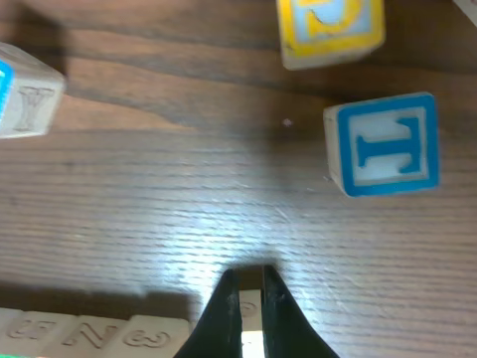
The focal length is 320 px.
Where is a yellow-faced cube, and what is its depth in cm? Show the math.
Pixel: (333, 29)
Edge pixels: (281, 34), (384, 34)
Size in pixels = 384 - 281 = 103 px
Real size ~ 3.1 cm
Depth = focal length * real size / size in pixels = 320 * 3.1 / 103 = 9.6 cm
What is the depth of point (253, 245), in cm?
14.7
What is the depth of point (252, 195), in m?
0.142
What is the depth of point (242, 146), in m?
0.139
